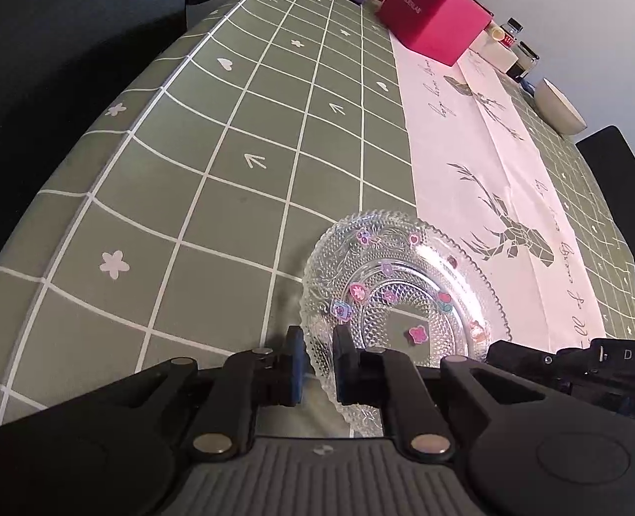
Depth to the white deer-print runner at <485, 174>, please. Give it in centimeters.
The white deer-print runner at <485, 174> has a depth from the camera of 36 centimeters.

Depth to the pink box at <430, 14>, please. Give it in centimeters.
The pink box at <430, 14> has a depth from the camera of 43 centimeters.

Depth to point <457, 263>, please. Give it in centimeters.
Point <457, 263> has a depth from the camera of 23 centimeters.

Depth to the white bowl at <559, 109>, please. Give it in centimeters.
The white bowl at <559, 109> has a depth from the camera of 62 centimeters.

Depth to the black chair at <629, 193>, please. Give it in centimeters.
The black chair at <629, 193> has a depth from the camera of 61 centimeters.

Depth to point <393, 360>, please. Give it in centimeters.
Point <393, 360> has a depth from the camera of 10 centimeters.

